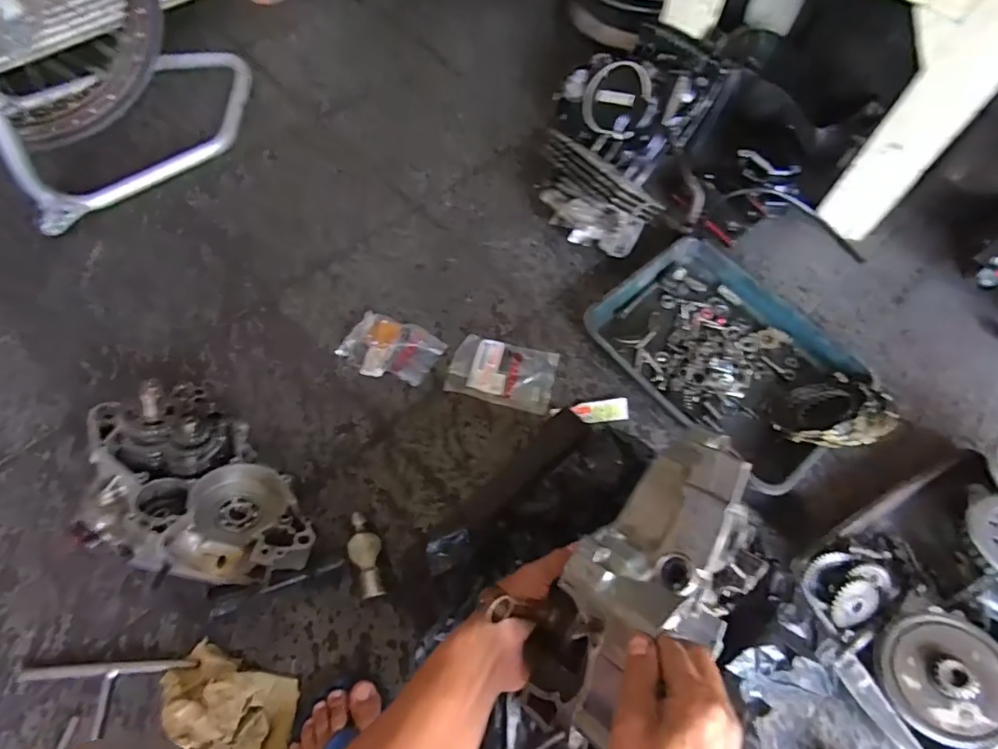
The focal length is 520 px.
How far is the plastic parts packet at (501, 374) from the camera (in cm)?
77.4
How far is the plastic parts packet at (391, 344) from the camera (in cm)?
77.9
